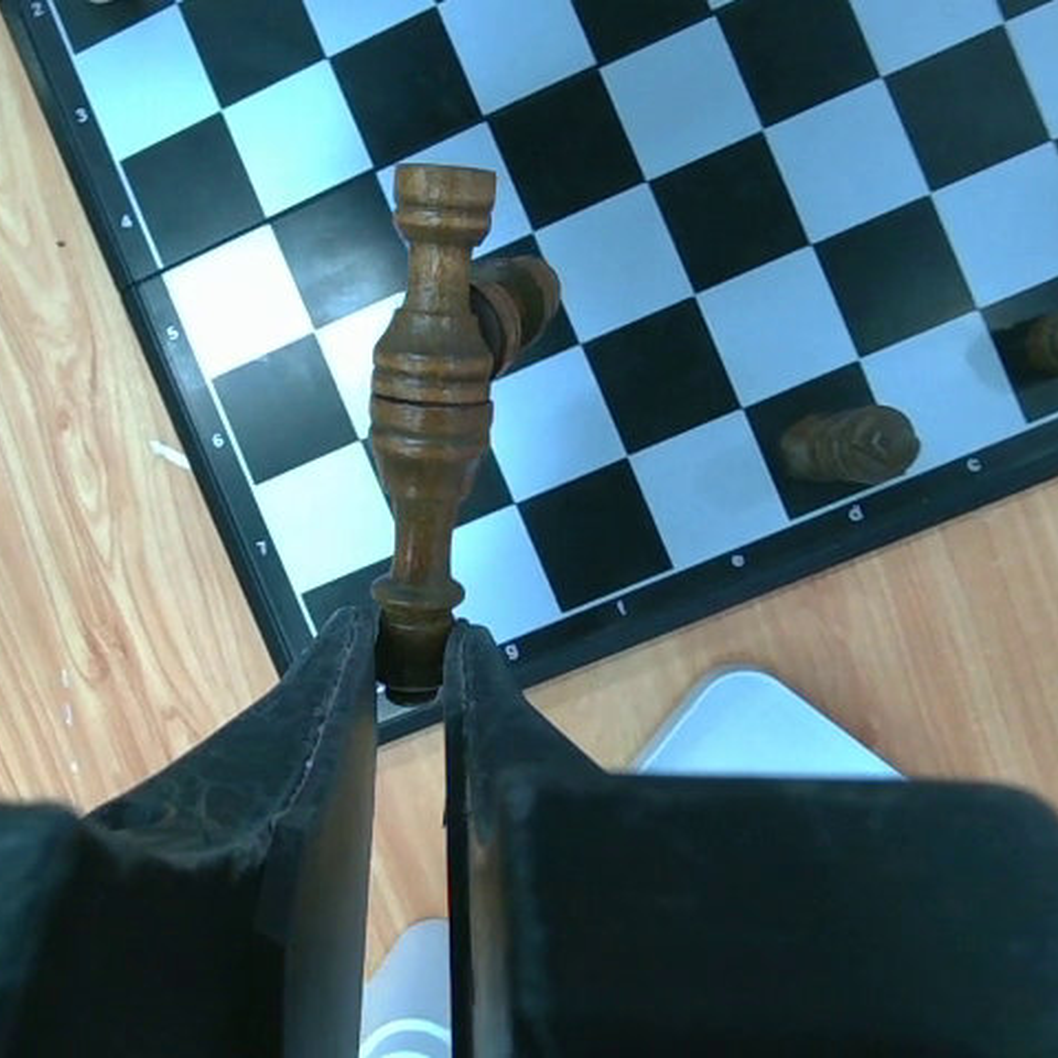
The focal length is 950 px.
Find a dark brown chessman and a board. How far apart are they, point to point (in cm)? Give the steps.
Dark brown chessman: at (470, 318), depth ≈ 12.8 cm
Board: at (801, 175), depth ≈ 23.9 cm
Offset across the image ≈ 10.5 cm
Depth offset = 23.9 − 12.8 = 11.1 cm
Distance = √(offset across the image² + depth offset²) = √(10.5² + 11.1²) = 15.3 cm
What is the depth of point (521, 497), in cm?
25.0
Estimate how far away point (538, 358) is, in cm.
24.7
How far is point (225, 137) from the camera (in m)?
0.25
